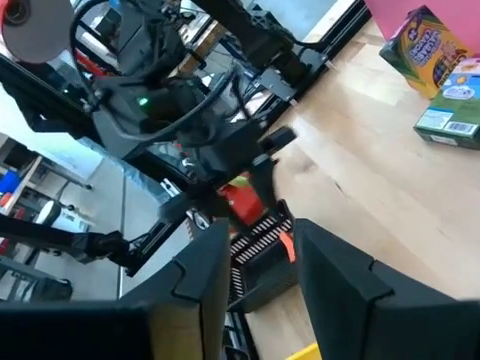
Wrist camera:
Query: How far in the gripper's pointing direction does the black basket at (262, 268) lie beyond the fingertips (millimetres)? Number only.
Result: 325
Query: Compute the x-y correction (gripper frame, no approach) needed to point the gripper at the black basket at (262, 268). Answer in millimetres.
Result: right by 30 and down by 251
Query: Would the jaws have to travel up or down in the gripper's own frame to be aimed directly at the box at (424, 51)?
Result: up
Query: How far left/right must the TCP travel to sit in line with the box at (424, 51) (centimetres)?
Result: right by 22.5
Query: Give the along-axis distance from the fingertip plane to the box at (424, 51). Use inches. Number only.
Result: 13.4
